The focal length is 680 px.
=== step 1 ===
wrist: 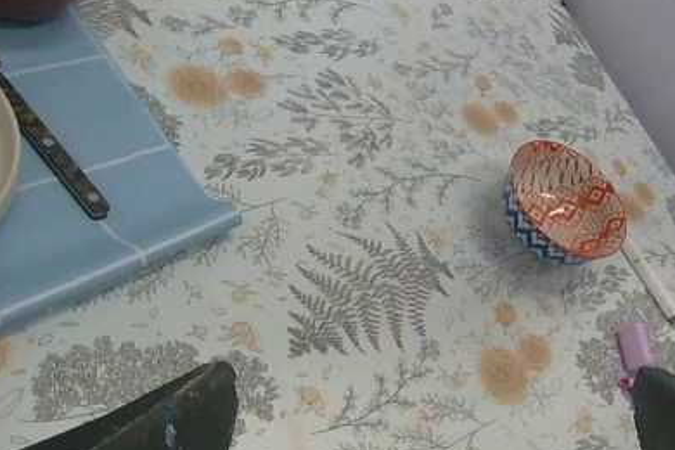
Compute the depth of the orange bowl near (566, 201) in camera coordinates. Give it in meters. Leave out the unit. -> 0.611
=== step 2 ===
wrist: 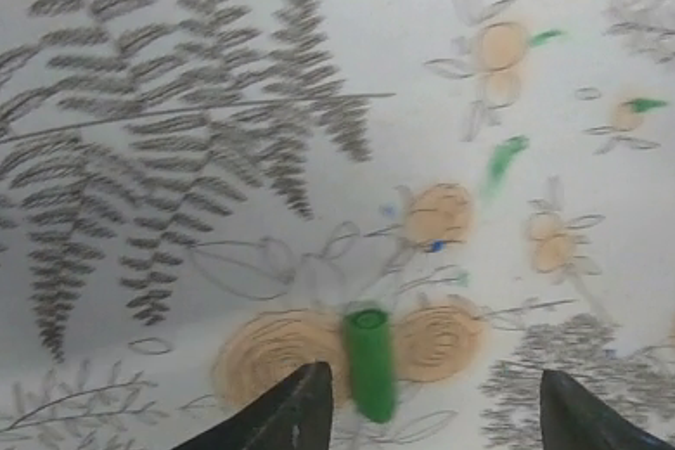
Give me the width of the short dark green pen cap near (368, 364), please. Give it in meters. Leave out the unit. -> 0.012
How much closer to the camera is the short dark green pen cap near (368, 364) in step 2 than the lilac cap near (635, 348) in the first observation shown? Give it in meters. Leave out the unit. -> 0.392
